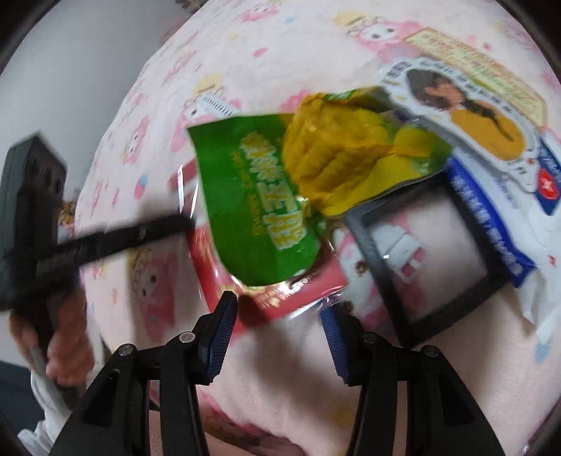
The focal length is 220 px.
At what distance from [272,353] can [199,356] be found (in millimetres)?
60

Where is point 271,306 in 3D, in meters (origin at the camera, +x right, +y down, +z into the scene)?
(-0.003, 0.038, 0.120)

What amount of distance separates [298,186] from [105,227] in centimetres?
31.7

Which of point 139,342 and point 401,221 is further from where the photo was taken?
point 139,342

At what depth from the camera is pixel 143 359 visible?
0.201 feet

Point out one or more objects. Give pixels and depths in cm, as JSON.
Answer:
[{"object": "red packet", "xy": [308, 291], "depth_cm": 11.1}, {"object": "corn packet", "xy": [280, 182], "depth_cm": 11.4}, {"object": "white adapter", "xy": [399, 245], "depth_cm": 8.7}, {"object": "black open frame container", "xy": [452, 308], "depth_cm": 7.1}]

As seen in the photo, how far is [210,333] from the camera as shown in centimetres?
7.8

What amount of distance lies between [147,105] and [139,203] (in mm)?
221

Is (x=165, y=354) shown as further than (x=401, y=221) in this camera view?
No

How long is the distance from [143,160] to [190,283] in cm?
17.7

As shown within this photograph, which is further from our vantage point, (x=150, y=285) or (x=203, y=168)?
(x=150, y=285)

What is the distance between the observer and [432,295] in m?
0.08

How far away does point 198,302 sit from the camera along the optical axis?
0.472 feet

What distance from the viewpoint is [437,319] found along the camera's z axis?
0.247ft

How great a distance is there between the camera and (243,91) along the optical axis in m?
0.15

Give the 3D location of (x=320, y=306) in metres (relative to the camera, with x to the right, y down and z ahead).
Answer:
(0.022, 0.034, 0.108)

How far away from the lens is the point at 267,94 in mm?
140

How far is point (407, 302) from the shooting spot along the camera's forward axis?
0.08 m
